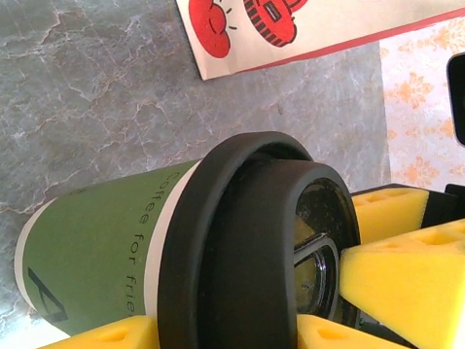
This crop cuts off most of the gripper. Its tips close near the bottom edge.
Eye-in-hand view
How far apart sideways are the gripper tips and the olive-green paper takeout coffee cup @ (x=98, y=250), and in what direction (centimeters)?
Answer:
Estimate: 3.5 cm left.
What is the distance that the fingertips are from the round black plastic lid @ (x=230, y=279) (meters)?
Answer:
Around 0.019 m, I'd say.
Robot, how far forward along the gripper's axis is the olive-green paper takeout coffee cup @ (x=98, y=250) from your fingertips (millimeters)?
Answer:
Still 22 mm.
